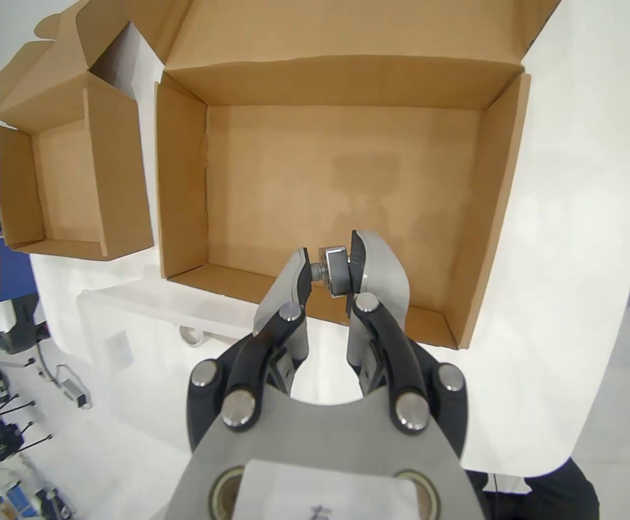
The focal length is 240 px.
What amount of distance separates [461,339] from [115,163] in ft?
1.421

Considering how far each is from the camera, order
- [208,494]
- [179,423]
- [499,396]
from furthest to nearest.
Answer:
[179,423]
[499,396]
[208,494]

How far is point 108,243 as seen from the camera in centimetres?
28.2

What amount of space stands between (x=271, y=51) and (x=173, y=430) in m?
0.446

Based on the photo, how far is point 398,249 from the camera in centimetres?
25.2

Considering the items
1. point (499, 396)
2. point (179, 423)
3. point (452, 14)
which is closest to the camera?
point (452, 14)

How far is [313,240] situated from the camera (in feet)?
0.901

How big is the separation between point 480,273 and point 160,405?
1.453 ft

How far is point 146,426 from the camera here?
0.293 m

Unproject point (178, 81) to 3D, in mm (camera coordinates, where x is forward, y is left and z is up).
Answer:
(225, 148, 171)

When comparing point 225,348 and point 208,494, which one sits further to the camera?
point 225,348

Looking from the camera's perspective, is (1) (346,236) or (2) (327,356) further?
(2) (327,356)

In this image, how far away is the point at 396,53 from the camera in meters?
0.163

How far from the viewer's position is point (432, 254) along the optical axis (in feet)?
0.803

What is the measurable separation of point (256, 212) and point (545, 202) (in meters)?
0.295

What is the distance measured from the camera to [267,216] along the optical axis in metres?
0.283

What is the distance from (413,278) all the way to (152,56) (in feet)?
1.437

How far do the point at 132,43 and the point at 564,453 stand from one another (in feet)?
2.515

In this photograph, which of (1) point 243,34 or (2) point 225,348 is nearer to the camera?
(1) point 243,34

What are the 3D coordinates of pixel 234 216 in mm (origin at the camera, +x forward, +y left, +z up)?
(294, 112, 41)

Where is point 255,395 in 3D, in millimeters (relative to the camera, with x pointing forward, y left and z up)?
(60, 18, -38)

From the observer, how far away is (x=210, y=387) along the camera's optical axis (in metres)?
0.066

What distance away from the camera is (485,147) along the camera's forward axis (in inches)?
7.89
